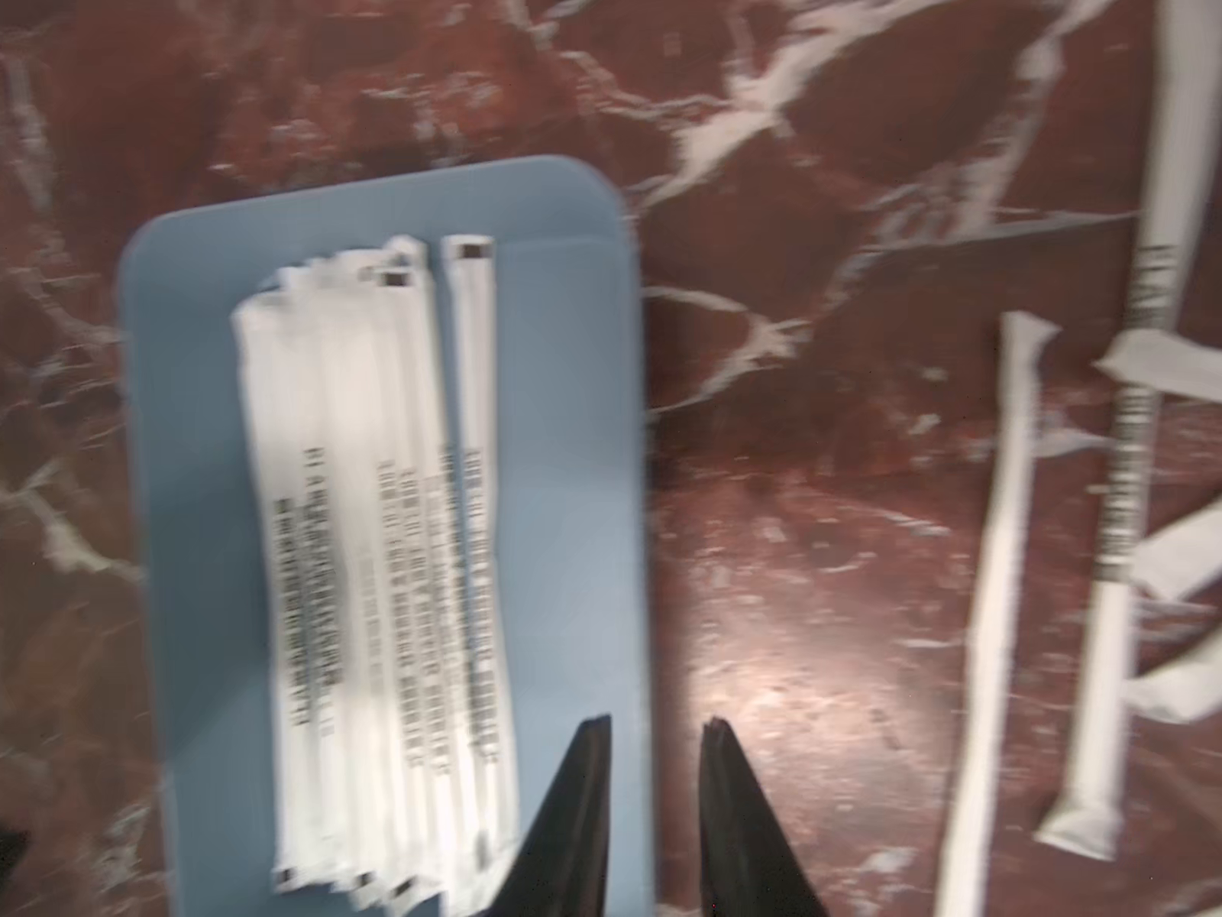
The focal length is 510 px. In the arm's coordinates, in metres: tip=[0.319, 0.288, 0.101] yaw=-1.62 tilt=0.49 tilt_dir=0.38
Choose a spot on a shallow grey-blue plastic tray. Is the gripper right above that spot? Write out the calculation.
Shallow grey-blue plastic tray: at (202, 256)
Where the gripper would land: (709, 600)
Gap right in the picture ≈ -0.191 m
Gap up in the picture ≈ 0.117 m
Picture right, in the arm's axes = (cos(yaw), sin(yaw)) = (cos(-1.62), sin(-1.62)) = (-0.049, -0.999)
Picture up, in the arm's axes = (-sin(yaw), cos(yaw)) = (0.999, -0.049)
Move = gap right × picture right + gap up × picture up = -0.191 × (-0.049, -0.999) + 0.117 × (0.999, -0.049) = (0.126, 0.185) m
New position = tip + move = (0.319, 0.288) + (0.126, 0.185) = (0.445, 0.473) m
Distance to move = √(0.126² + 0.185²) = 0.224 m
Lined up (within 0.02 m)? 0.224 ≥ 0.02, so no
